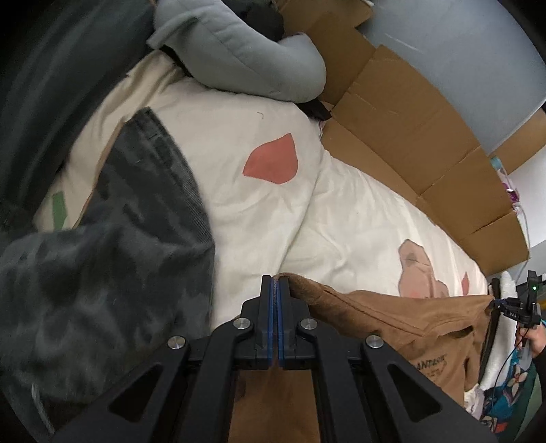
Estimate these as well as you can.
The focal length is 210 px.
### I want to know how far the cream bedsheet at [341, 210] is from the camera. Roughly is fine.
around 275mm

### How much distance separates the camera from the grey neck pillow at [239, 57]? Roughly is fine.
around 163mm

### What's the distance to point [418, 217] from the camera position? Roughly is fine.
around 338mm

